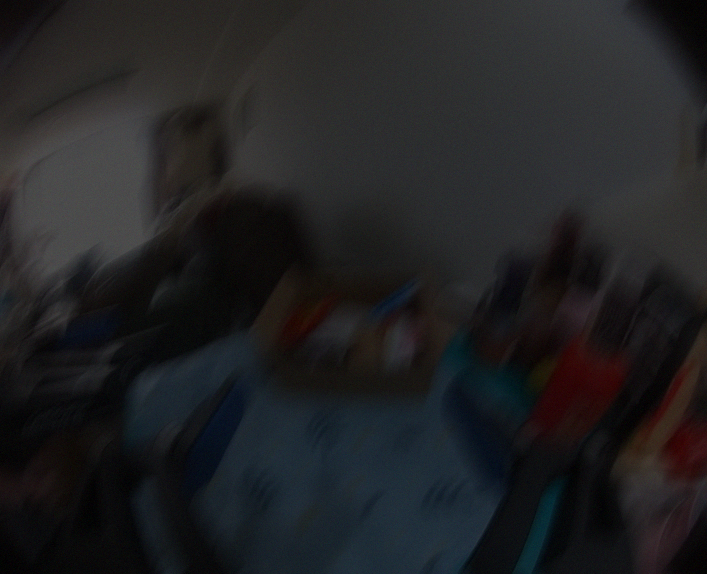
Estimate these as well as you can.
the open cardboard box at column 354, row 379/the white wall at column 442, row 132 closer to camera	open cardboard box
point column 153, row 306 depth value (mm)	931
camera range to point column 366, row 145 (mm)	791
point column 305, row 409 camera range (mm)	370
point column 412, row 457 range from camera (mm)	294
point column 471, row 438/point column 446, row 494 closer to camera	point column 471, row 438
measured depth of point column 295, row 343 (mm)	450
